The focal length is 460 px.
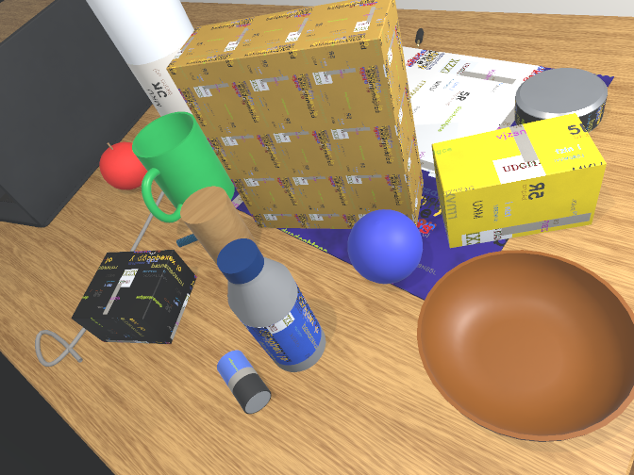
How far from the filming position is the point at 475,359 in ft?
1.18

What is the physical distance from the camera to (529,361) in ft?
1.14

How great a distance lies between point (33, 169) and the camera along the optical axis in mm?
612

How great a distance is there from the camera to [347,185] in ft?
1.41

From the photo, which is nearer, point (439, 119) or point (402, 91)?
point (402, 91)

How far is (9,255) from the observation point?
24.82 inches

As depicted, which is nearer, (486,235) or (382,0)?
(382,0)

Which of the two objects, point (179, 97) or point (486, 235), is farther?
point (179, 97)

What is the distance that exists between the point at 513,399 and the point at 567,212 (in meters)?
0.17

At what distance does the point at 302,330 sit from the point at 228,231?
0.467ft

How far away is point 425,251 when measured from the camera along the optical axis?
440 millimetres

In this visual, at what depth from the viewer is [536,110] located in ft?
1.53

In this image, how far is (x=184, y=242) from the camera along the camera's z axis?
0.53 m

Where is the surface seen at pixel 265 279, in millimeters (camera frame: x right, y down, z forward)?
(-36, 29, 324)

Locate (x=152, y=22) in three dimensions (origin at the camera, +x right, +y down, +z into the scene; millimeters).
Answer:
(-173, -226, 485)

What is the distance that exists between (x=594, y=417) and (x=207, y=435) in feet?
0.95

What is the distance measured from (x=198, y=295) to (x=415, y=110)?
0.34 meters
